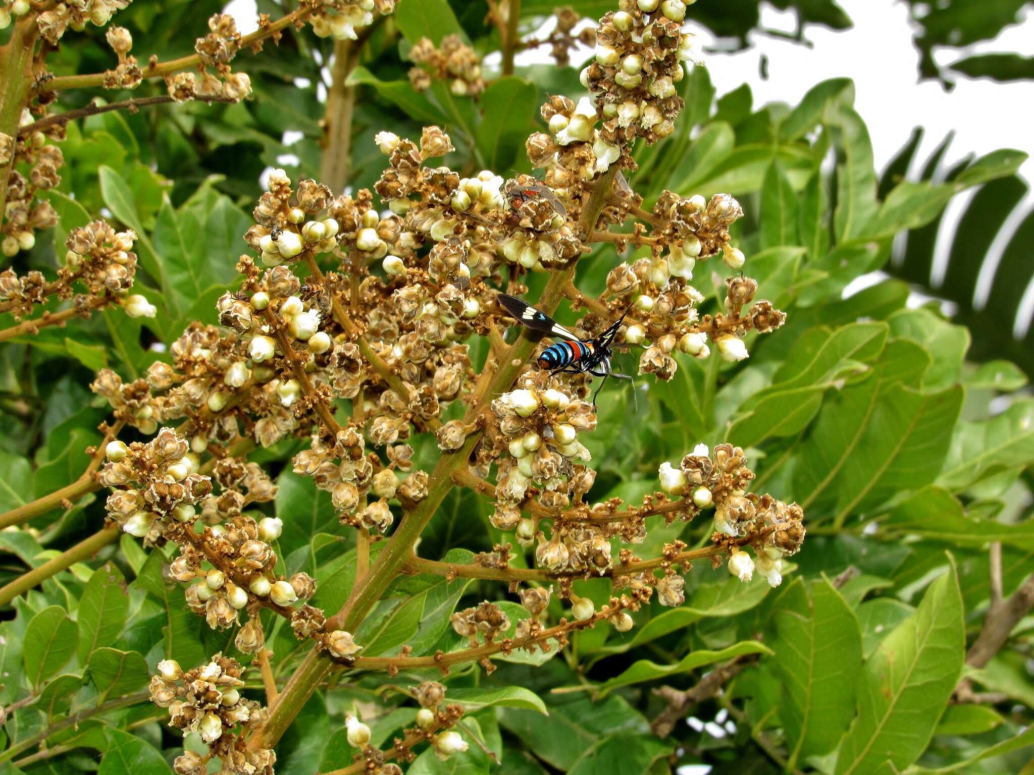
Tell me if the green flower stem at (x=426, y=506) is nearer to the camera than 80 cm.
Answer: yes
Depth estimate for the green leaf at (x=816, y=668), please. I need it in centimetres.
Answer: 49.9 cm
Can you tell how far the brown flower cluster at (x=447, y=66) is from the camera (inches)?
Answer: 23.2 in
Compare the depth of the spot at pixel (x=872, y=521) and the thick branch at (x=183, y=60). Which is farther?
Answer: the spot at pixel (x=872, y=521)
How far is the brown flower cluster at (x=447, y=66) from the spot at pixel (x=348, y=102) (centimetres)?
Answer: 6.9 cm
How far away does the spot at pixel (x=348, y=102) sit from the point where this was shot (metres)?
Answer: 0.646 m
